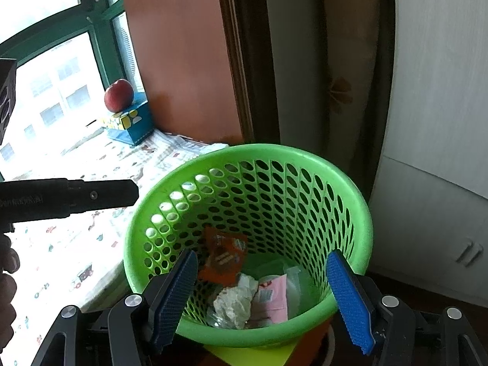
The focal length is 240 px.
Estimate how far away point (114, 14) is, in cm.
54.9
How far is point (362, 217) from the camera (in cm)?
22.3
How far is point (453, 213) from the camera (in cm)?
44.8
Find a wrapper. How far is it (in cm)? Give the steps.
Pixel: (222, 255)
Endpoints: (216, 284), (227, 232)
Span in pixels = √((227 − 216)² + (284 − 232)²) = 53 px
True span ≈ 8.9 cm
Depth = focal length × true span / span in pixels = 240 × 8.9 / 53 = 40.3 cm
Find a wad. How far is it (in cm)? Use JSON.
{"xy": [232, 303], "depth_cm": 29.3}
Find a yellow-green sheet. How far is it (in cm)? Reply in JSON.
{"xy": [256, 364], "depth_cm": 32.1}
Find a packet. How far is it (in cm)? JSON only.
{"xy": [273, 296], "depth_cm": 32.5}
